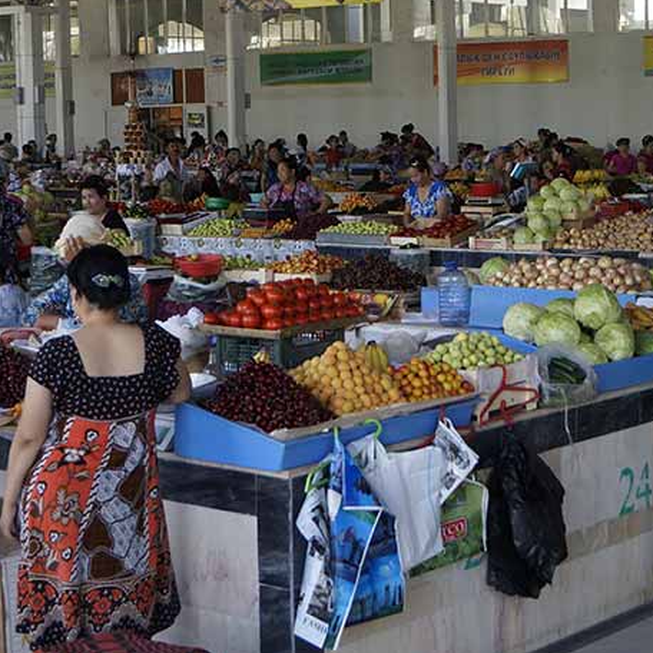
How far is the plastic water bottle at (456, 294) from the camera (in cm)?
764.5
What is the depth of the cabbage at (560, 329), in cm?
630.5
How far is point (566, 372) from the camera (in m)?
5.70
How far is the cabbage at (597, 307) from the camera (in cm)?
646.1
